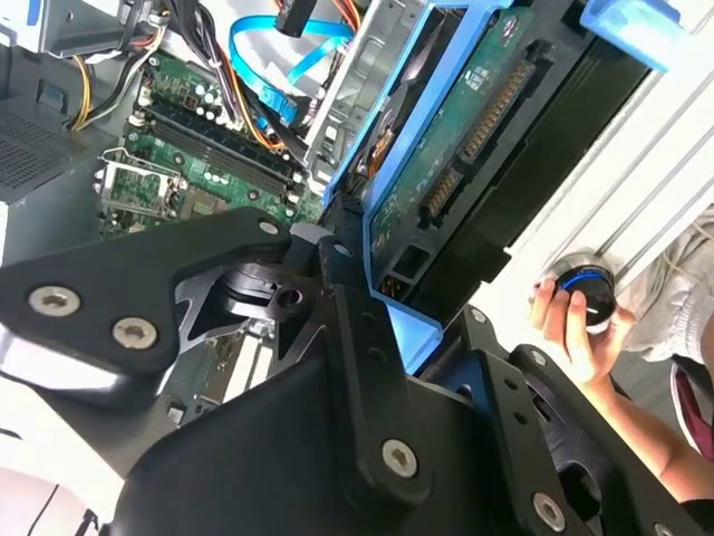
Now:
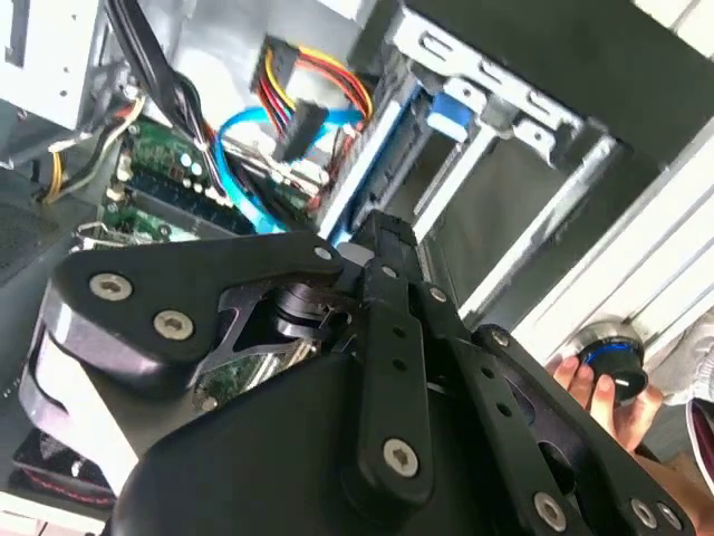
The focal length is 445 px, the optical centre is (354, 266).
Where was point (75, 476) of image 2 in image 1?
hidden
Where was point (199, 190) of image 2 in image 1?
[210, 117]
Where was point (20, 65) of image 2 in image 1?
out of view
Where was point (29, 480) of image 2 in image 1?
hidden
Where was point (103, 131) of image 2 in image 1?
[126, 62]
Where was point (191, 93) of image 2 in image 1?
[207, 18]
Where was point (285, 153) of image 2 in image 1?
[288, 27]
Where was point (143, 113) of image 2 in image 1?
[162, 47]
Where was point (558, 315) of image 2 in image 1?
[535, 247]
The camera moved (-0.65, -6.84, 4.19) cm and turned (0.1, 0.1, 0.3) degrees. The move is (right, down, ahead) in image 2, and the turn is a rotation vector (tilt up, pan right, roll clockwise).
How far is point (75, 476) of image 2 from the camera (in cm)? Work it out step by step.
Same point in image 1: hidden, so can't triangulate
Estimated depth ≈ 32.8 cm
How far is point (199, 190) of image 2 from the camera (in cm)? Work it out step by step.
Same point in image 1: (210, 117)
Lens distortion: small
With the camera's turn undone = (210, 117) rotated by (-0.1, -0.1, -0.3) degrees = (208, 119)
Shift in y = 119 - 190 = -71 px
Pixels from centre = 119 - 266 = -147 px
Depth = (focal length · move down - pixels from centre · move ahead) / shift = (445 · (-6.84) - (-147) · 4.19) / (-71) = (-3043.8 - (-615.93)) / (-71) = -2427.87 / (-71) = 34.2 cm
